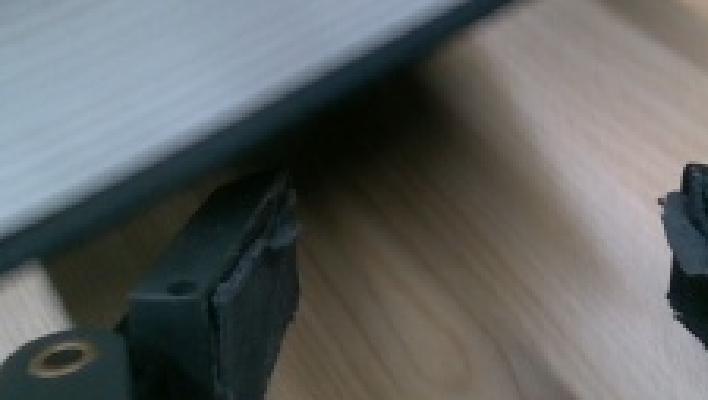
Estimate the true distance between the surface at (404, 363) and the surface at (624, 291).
Best guess: 4.7 centimeters.
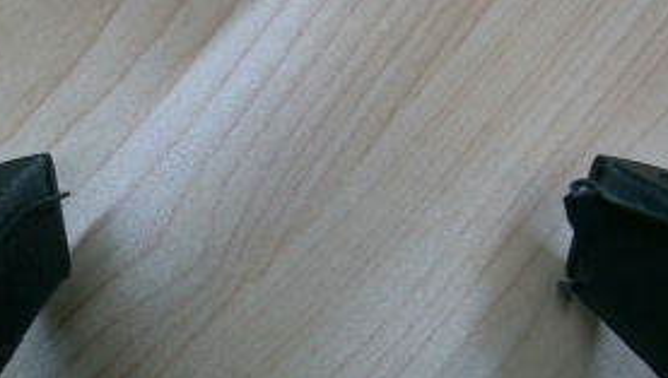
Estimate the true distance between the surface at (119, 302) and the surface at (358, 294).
Best guess: 4.3 centimeters.
